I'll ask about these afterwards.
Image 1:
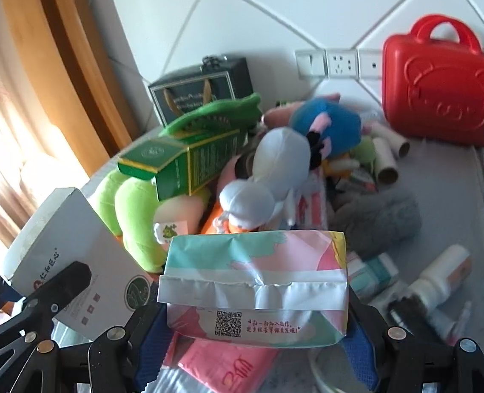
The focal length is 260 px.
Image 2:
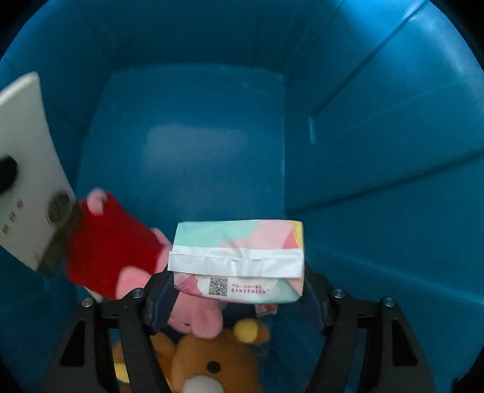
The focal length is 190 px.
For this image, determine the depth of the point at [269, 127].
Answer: About 258 mm.
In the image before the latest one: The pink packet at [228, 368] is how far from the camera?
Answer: About 229 mm.
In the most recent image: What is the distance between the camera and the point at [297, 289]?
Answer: About 82 mm.
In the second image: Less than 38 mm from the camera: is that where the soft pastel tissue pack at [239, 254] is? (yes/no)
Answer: No.
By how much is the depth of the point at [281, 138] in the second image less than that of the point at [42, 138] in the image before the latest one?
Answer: 986 mm.
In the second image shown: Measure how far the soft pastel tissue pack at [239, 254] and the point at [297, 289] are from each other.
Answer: About 35 mm.
